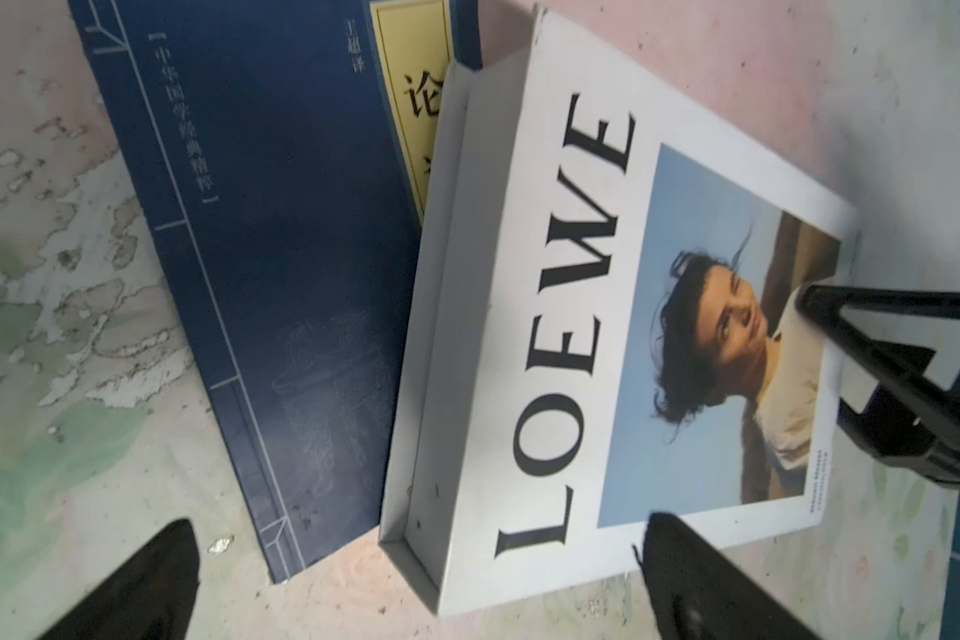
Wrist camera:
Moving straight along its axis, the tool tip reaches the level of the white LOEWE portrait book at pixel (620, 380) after 68 mm.
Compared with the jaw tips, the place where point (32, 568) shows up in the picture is lower.
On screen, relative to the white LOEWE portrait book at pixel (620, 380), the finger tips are lower.
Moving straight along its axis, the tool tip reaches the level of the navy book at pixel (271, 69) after 98 mm.
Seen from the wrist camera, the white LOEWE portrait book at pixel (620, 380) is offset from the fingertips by 74 mm right.
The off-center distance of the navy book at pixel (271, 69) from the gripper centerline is 46 mm left.
